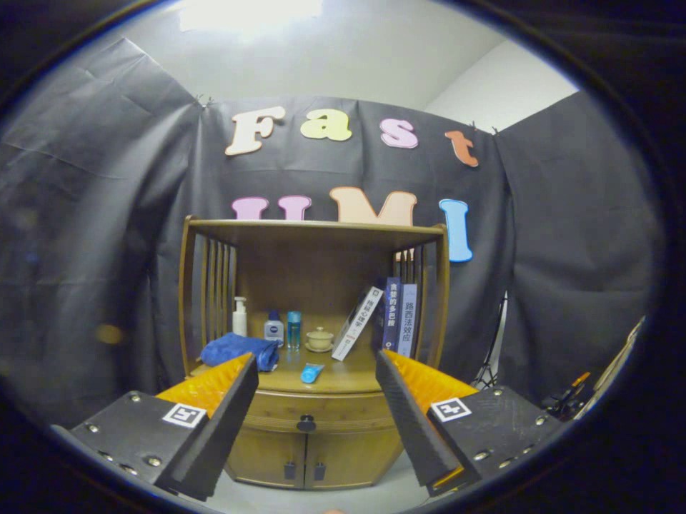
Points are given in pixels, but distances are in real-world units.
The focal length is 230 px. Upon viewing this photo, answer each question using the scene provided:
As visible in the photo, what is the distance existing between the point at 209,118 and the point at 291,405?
1416 millimetres

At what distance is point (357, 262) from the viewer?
794mm

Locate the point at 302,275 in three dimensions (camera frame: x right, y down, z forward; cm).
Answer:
(-13.3, 6.9, 76.5)

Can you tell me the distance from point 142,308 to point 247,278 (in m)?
0.445

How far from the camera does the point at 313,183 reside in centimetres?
87.6

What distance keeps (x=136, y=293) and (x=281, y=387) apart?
0.663 metres

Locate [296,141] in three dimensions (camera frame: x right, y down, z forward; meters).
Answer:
(-0.193, -0.604, 0.927)

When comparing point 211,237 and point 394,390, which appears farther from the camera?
point 211,237

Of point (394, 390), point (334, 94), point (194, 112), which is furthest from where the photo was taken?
point (334, 94)

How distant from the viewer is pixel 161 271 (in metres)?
0.677

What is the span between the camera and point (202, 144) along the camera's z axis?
83.2 centimetres

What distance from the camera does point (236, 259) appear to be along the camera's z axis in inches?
28.67

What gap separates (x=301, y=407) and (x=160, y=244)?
806 millimetres

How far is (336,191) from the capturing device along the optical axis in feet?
2.851

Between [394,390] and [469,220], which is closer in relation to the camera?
[394,390]

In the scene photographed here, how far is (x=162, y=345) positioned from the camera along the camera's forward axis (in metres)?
0.625

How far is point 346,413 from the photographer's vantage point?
38.4 centimetres
